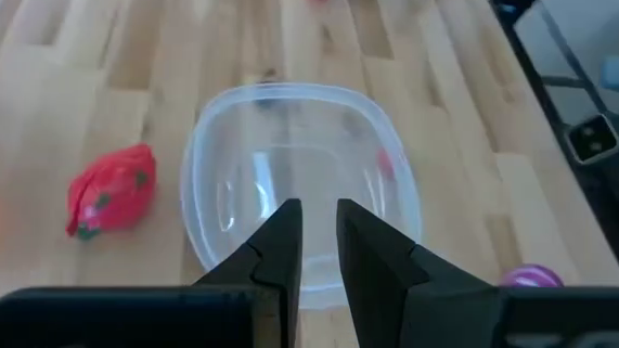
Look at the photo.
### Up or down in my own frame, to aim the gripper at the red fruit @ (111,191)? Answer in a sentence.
Move down.

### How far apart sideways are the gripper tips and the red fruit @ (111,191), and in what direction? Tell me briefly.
Just about 5.1 inches to the left.

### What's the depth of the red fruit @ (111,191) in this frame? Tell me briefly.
9.0 inches, roughly.

